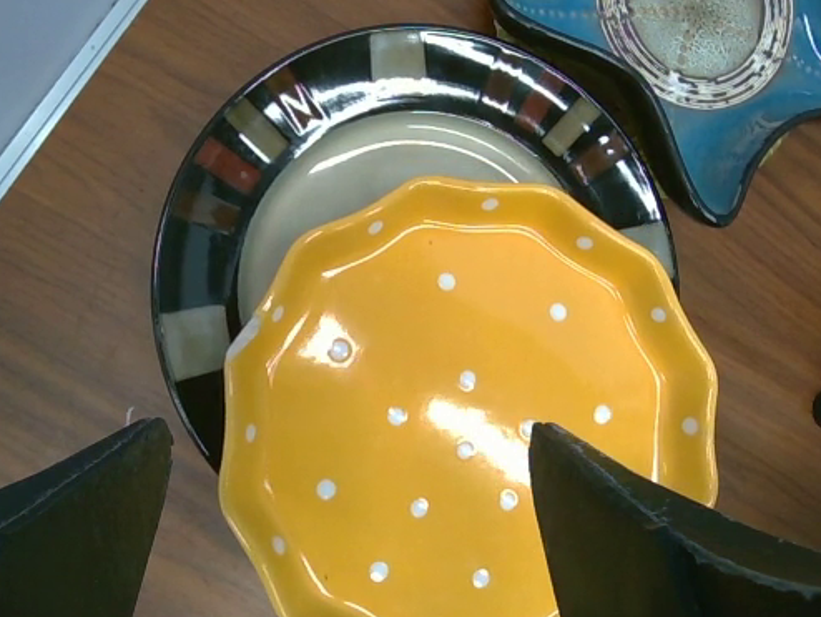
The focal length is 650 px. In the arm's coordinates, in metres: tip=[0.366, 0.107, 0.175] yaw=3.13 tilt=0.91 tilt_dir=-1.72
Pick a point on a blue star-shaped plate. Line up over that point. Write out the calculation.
Blue star-shaped plate: pixel (737, 32)
Spot straight below the gripper: (312, 407)
Gap right in the picture ≈ 0.208 m
Gap up in the picture ≈ 0.179 m
Picture right, in the arm's axes = (cos(yaw), sin(yaw)) = (cos(3.13), sin(3.13)) = (-1.000, 0.012)
Picture up, in the arm's axes = (-sin(yaw), cos(yaw)) = (-0.012, -1.000)
Move = gap right * picture right + gap up * picture up = 0.208 * (-1.000, 0.012) + 0.179 * (-0.012, -1.000) = (-0.210, -0.177) m
New position = tip + move = (0.366, 0.107) + (-0.210, -0.177) = (0.156, -0.070) m
Length of the move = sqrt((-0.210)^2 + (-0.177)^2) = 0.275 m
Lined up to begin with (within 0.02 m)? 0.275 >= 0.02, so no
